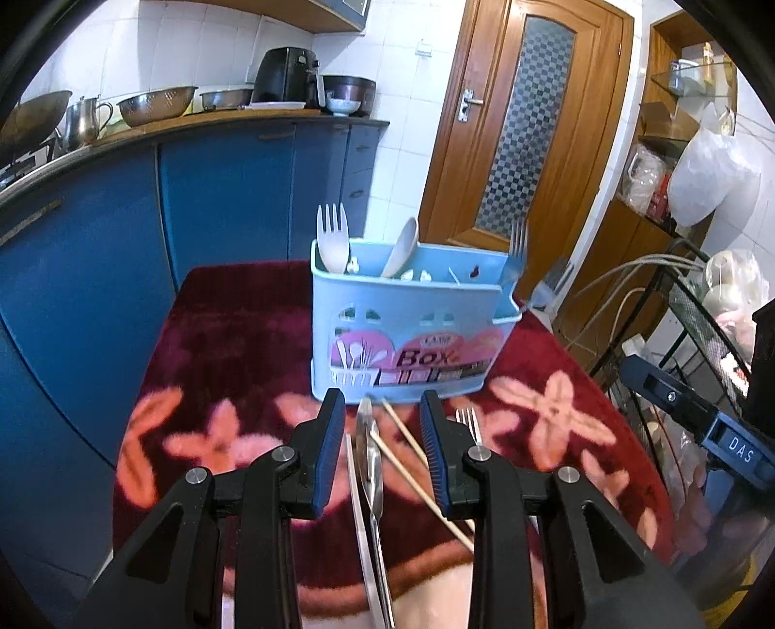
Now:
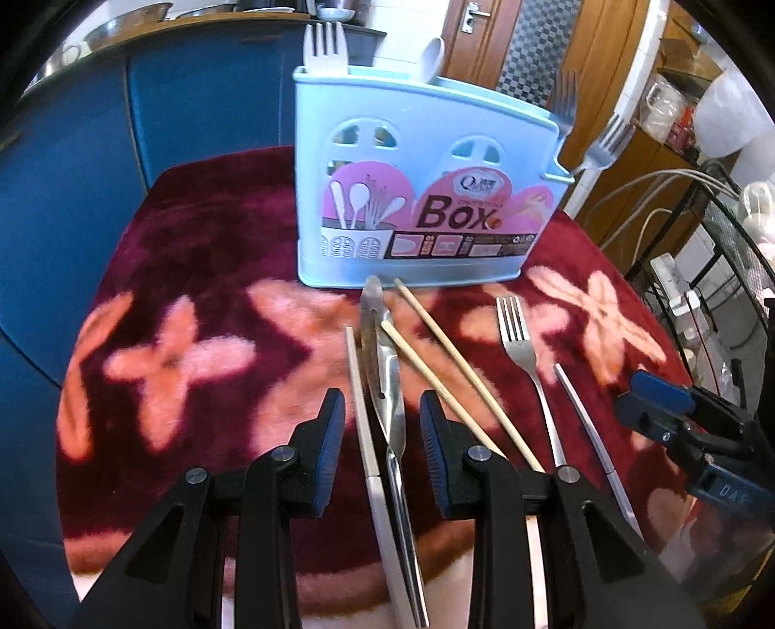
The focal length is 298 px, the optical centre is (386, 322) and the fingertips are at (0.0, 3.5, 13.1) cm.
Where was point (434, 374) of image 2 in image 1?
[405, 469]
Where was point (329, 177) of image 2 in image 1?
[335, 338]
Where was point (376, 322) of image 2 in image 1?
[366, 431]
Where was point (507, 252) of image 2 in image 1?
[468, 374]
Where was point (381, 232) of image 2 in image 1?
[371, 370]
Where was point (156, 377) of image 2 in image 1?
[209, 458]
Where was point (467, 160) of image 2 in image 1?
[429, 325]
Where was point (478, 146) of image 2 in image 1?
[438, 315]
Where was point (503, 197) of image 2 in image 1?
[458, 344]
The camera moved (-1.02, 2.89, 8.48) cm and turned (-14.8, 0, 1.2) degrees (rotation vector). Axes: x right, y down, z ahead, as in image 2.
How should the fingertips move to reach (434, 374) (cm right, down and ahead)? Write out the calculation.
In image 1: (405, 469)
Lens distortion: small
Corrected for the turn = (405, 469) rotated by (14.8, 0, -1.2) degrees = (405, 382)
Shift in x = 405 - 434 = -29 px
Pixels from centre = 405 - 386 = 19 px
Depth = (focal length * move right - pixels from centre * move ahead) / shift = (298 * (-1.02) - 19 * 8.48) / (-29) = (-303.96 - 161.12) / (-29) = -465.08 / (-29) = 16.0 cm
Right of the camera = (x - centre x) * depth / focal length = (434 - 386) * 16.0 / 298 = 2.6 cm
Down from the camera = (y - centre y) * depth / focal length = (374 - 322) * 16.0 / 298 = 2.8 cm
Offset = (right, down, depth) - fingertips = (2.6, 2.8, 16.0) - (0.0, 3.5, 13.1) = (2.6, -0.7, 2.9) cm
Between the fingers? no
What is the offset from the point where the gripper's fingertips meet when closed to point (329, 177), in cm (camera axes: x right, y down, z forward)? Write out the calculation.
In image 1: (335, 338)
Lens distortion: too large to triangulate
Depth by eye ≈ 13.9 cm
Right of the camera ≈ -3.0 cm
Down from the camera ≈ -7.5 cm
Offset = (right, down, depth) - fingertips = (-3.0, -7.5, 13.9) - (0.0, 3.5, 13.1) = (-3.0, -11.0, 0.8) cm
Between the fingers? no
